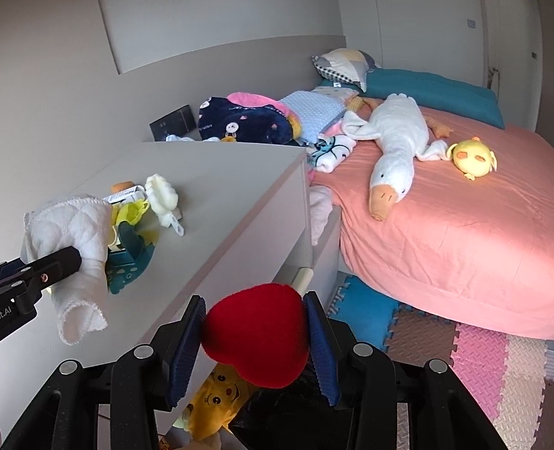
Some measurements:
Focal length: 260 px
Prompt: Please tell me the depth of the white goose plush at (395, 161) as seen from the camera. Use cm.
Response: around 74.7 centimeters

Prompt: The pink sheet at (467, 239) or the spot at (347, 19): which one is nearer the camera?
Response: the pink sheet at (467, 239)

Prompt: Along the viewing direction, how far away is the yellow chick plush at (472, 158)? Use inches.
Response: around 30.8 inches

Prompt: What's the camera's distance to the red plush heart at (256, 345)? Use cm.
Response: around 9.5 centimeters

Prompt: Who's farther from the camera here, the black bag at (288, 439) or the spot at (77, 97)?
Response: the black bag at (288, 439)

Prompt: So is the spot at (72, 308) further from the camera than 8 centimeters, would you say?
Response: yep

